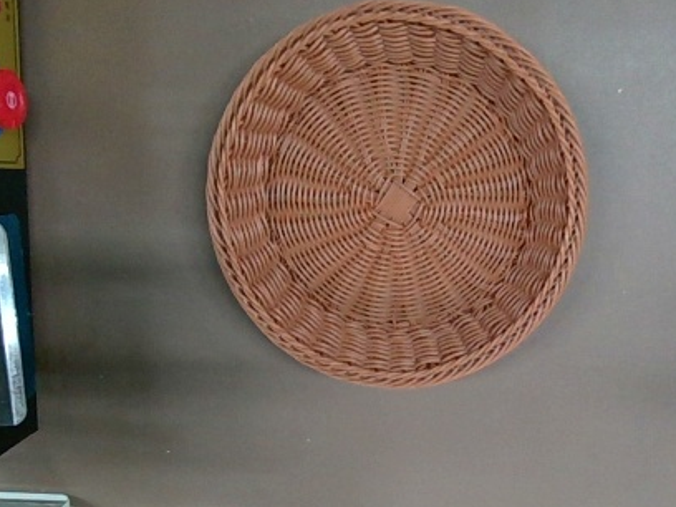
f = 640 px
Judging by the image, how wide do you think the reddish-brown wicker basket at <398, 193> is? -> 29.0 centimeters
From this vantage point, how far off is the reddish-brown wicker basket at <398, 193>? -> 52.7 centimeters
